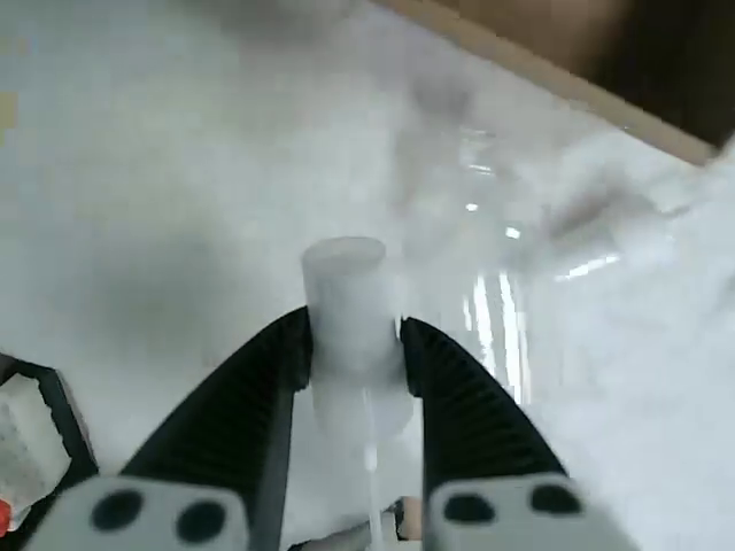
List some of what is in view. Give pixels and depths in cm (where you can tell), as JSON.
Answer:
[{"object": "clear bottle", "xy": [505, 288]}, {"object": "box", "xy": [540, 39], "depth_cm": 18.3}]

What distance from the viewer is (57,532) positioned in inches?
2.66

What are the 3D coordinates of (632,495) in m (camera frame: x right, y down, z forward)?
(0.121, 0.105, 0.249)

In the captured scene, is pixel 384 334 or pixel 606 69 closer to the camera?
pixel 384 334

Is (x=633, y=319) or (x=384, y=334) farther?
(x=633, y=319)

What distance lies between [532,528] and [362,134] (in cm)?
15.1

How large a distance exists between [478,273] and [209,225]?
0.110 metres

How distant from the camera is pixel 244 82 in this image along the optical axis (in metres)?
0.187

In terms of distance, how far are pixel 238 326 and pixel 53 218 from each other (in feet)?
0.277

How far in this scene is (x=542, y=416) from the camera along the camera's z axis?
0.234 meters

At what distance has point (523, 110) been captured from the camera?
0.188m

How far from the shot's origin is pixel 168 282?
0.217 meters

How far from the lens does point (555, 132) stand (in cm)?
19.0

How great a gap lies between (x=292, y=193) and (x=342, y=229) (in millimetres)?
24

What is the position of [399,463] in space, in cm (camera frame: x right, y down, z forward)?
(1.0, 9.1, 25.1)

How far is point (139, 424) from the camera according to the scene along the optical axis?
244 mm

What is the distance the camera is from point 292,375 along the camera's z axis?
11.4 centimetres

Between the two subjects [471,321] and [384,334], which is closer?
[384,334]
